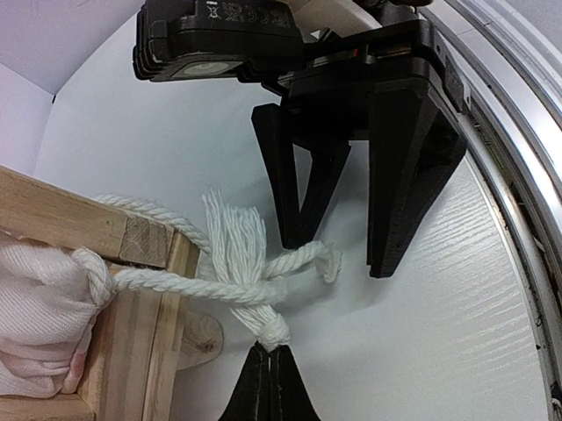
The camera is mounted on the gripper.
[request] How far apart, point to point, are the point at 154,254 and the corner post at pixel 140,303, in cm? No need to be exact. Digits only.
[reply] 2
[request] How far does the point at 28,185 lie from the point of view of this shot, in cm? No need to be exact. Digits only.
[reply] 6
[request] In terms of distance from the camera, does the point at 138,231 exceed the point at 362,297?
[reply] no
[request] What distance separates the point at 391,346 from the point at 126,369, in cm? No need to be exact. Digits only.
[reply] 14
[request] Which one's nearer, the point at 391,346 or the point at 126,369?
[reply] point at 126,369
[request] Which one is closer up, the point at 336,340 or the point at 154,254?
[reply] point at 154,254
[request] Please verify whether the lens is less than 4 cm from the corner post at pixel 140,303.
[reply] no
